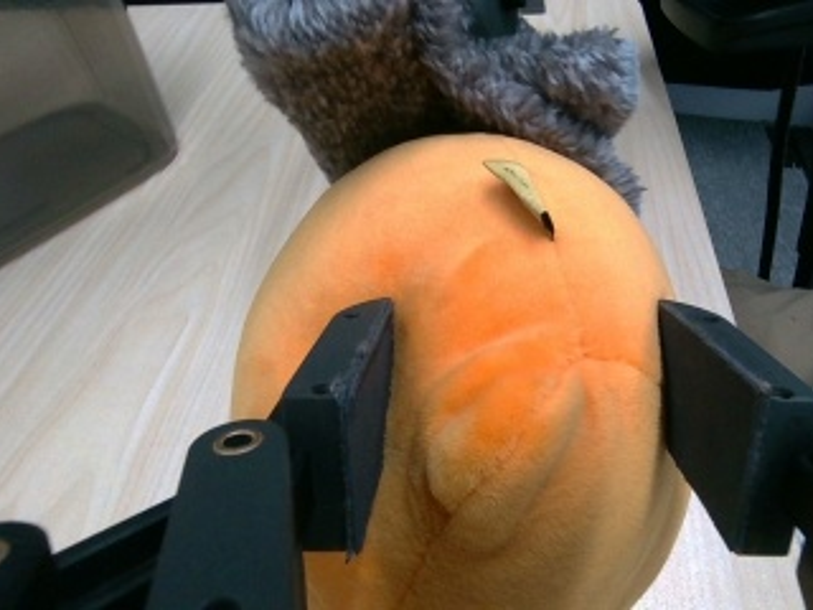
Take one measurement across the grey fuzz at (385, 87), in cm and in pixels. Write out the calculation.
Real size ≈ 9.0 cm
Endpoints: (250, 74), (632, 112)
Size in pixels = √((632 - 250)² + (112 - 74)²) = 384 px
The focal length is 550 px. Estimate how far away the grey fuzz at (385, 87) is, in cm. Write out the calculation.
Depth = focal length × real size / size in pixels = 550 × 9.0 / 384 = 12.9 cm
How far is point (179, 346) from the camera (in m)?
0.230
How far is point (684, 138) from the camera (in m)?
1.404
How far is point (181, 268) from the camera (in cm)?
26.0
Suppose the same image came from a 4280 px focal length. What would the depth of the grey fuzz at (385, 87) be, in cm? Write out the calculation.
Depth = focal length × real size / size in pixels = 4280 × 9.0 / 384 = 100.3 cm
